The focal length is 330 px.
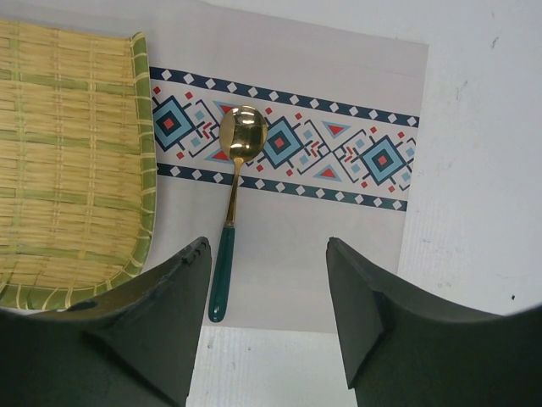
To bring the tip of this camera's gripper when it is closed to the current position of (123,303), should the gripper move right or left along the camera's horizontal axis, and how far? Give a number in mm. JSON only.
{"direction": "left", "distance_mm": 33}

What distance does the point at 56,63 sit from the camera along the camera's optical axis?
245mm

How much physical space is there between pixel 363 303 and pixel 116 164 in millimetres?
235

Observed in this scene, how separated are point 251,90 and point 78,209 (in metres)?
0.174

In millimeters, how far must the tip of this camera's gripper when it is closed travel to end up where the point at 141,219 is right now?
143

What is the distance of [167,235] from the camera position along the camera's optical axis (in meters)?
0.284

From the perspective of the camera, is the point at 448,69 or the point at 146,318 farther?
the point at 448,69

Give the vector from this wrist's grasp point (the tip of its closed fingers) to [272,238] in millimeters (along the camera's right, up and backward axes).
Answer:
(1, -12, -147)

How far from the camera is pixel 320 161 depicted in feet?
0.975

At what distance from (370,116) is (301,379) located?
253 millimetres

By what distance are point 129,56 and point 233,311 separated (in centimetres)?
22.6

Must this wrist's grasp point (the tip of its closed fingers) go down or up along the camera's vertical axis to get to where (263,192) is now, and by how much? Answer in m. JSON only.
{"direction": "up", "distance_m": 0.029}

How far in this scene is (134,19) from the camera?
0.269 metres

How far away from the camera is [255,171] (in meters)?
0.291

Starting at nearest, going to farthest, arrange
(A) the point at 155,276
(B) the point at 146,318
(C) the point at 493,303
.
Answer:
(B) the point at 146,318 < (A) the point at 155,276 < (C) the point at 493,303

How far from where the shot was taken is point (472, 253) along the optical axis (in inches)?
12.72

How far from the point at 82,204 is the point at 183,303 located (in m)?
0.207

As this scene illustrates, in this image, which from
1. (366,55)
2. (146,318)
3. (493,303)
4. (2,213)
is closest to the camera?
(146,318)

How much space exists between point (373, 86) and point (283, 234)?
6.19 inches

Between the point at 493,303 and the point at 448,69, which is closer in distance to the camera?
the point at 448,69

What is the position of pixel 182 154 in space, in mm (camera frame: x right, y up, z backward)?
(-77, 43, -280)

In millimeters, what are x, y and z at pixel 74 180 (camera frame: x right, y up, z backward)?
(-160, 21, -264)

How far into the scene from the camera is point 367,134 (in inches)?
11.82

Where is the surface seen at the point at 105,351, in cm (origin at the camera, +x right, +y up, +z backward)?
(-2.8, -2.4, -5.5)

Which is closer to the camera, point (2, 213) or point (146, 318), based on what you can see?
point (146, 318)

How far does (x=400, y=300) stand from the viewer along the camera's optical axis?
0.259 ft

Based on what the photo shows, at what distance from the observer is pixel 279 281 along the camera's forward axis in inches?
11.83
